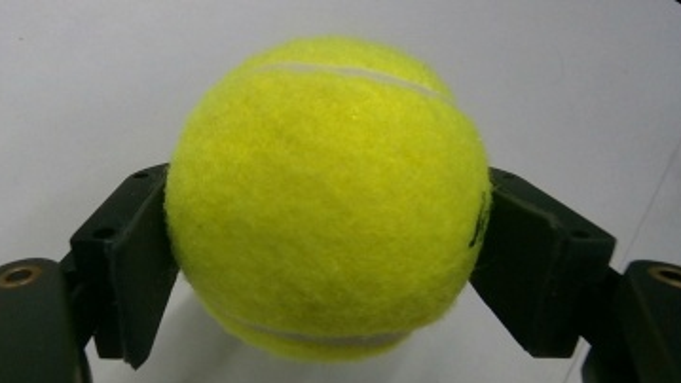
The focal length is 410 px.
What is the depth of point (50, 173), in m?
0.151
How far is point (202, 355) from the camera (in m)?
0.131
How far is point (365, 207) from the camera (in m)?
0.072
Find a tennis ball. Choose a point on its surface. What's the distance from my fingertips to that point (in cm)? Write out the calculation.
Where the fingertips would meet: at (310, 209), depth ≈ 10.8 cm
Tennis ball: at (329, 182), depth ≈ 7.2 cm
Forward = object depth − fingertip depth = 7.2 − 10.8 = -3.6 cm
Right of the fingertips ≈ 0.2 cm
Down from the fingertips ≈ -0.3 cm
Distance = √(forward² + right² + down²) = √((-3.6)² + 0.2² + (-0.3)²) = 3.6 cm
